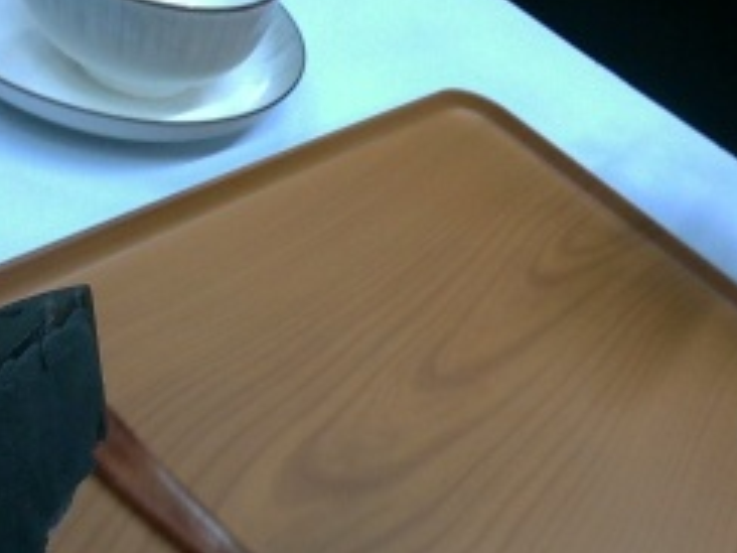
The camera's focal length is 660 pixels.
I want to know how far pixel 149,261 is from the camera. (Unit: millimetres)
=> 251 mm
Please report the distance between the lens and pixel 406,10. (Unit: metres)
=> 0.510 m
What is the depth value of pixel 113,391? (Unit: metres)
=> 0.210 m
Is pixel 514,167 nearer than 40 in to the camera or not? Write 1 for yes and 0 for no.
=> 1
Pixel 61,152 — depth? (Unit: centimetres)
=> 27.7 cm
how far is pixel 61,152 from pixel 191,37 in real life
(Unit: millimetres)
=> 75 mm
